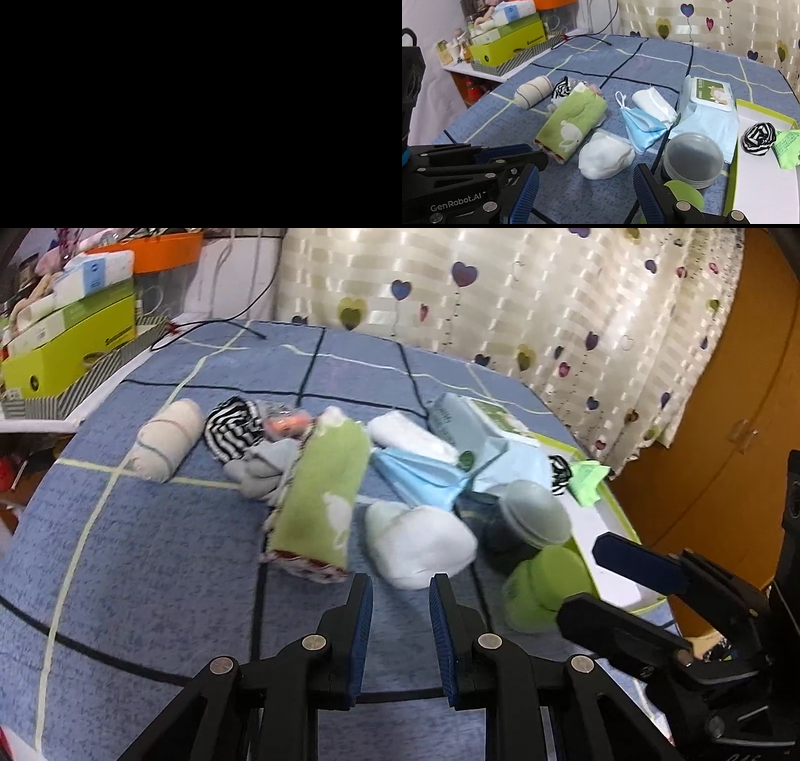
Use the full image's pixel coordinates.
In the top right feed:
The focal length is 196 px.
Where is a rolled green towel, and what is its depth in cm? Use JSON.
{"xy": [573, 123], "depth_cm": 26.9}
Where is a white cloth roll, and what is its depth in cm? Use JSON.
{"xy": [655, 105], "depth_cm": 31.1}
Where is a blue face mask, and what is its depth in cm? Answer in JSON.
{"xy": [641, 128], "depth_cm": 26.5}
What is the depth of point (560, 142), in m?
0.258
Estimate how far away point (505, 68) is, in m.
0.573
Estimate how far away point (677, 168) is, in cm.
17.7
